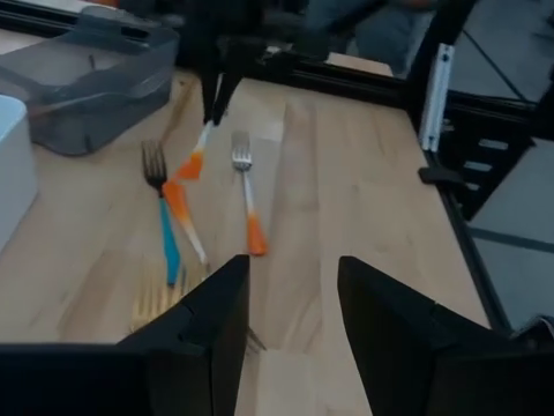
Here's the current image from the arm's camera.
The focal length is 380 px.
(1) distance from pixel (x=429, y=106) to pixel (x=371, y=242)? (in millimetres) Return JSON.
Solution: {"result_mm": 269}
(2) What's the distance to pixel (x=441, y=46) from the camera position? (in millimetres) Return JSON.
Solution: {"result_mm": 534}
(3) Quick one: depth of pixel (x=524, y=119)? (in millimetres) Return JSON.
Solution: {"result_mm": 608}
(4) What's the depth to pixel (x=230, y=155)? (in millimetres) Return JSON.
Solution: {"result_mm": 431}
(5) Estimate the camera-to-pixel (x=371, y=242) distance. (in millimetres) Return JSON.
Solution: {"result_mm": 375}
